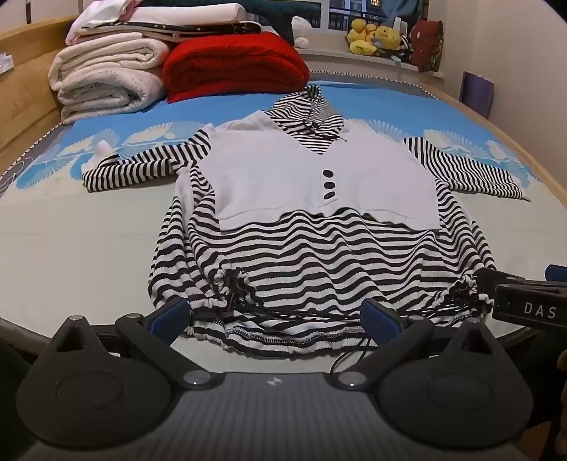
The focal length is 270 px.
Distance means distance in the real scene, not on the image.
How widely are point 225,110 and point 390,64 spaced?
1.136 metres

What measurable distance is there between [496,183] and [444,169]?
0.594 feet

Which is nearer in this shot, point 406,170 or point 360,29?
point 406,170

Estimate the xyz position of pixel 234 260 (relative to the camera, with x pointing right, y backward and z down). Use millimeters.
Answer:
(-52, -309, 28)

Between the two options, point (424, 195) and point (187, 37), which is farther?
point (187, 37)

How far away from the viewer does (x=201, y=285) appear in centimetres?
26.0

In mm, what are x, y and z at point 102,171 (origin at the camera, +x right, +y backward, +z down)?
(-373, -457, -139)

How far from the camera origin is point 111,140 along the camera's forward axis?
661 millimetres

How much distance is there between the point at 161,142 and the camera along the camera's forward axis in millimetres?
619

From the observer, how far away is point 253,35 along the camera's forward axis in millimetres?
823

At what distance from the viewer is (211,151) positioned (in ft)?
1.713

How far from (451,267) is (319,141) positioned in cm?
40.7

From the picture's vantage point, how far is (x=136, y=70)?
791 mm

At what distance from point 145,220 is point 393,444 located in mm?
444

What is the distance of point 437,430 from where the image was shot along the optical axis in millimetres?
36

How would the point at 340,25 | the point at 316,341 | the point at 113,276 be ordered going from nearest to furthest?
the point at 316,341 < the point at 113,276 < the point at 340,25

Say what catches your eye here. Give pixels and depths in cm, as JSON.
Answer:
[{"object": "bed", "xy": [70, 241], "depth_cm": 36.1}]

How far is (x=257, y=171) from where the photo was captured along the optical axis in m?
0.472
